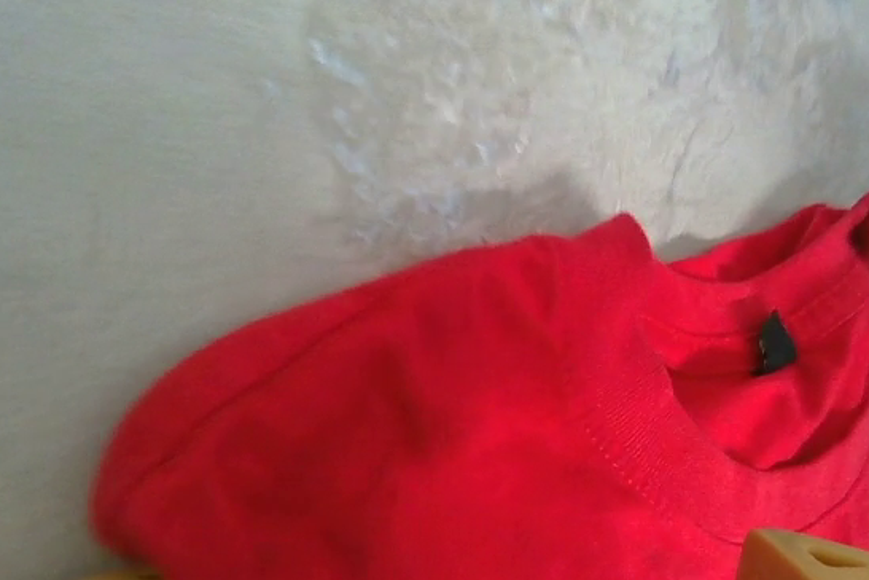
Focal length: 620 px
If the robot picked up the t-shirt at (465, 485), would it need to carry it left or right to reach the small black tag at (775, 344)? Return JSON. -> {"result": "right"}
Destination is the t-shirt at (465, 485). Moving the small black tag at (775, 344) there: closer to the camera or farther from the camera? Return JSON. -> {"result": "closer"}
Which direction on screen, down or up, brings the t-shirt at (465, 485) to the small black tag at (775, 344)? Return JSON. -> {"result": "up"}
